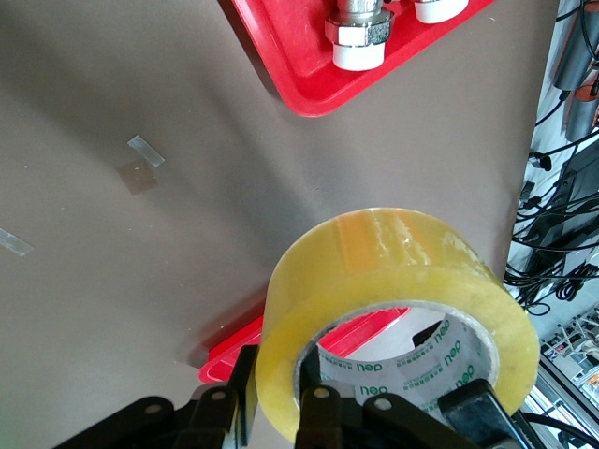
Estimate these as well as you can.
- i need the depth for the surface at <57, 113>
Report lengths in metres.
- Approx. 0.246 m
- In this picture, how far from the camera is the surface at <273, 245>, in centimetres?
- Approx. 43.4 cm
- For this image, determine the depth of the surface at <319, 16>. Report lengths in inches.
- Approx. 11.0 in
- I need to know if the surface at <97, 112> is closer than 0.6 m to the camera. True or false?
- True
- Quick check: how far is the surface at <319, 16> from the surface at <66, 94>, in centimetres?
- Approx. 19.1 cm
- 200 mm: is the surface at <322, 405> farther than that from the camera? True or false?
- False
